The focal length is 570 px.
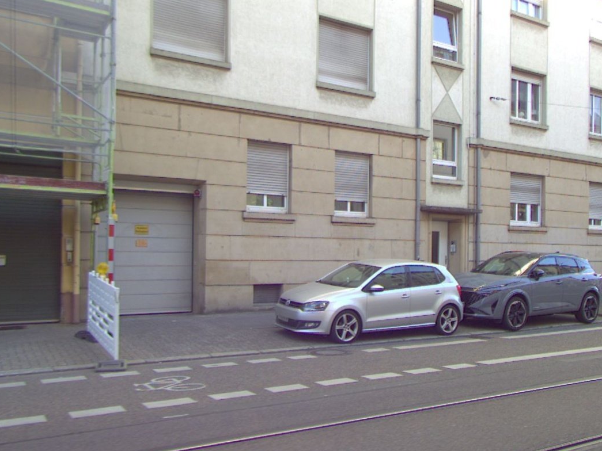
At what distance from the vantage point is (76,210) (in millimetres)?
11313

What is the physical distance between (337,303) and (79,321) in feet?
16.2

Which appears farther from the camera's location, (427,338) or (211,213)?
(211,213)

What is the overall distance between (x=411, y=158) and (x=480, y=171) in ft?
9.37

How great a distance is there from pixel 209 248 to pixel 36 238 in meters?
3.54

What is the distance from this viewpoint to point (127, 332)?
9.68m

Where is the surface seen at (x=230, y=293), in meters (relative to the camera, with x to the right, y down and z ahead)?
(-1.62, 1.51, 12.98)

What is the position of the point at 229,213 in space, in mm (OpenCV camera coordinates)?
(-1636, -268, 12996)

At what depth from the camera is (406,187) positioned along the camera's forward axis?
15.8 meters

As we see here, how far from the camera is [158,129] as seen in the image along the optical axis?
1219 cm

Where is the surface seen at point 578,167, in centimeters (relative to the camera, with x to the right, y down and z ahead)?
(968, -194, 1980)

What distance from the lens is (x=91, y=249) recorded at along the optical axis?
11.2m

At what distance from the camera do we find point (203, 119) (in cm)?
1273

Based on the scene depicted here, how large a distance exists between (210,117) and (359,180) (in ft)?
14.6

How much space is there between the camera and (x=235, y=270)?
42.9ft

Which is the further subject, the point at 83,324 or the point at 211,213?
the point at 211,213

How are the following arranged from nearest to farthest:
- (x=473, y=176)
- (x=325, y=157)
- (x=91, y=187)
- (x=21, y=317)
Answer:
(x=91, y=187)
(x=21, y=317)
(x=325, y=157)
(x=473, y=176)

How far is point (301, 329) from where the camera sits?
34.7 ft

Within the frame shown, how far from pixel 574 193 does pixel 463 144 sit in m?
5.46

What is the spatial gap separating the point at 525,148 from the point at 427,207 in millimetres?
4532

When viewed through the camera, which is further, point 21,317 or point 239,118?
point 239,118

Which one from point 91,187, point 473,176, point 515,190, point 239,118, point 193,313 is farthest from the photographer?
point 515,190

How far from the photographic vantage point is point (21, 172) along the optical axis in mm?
10984
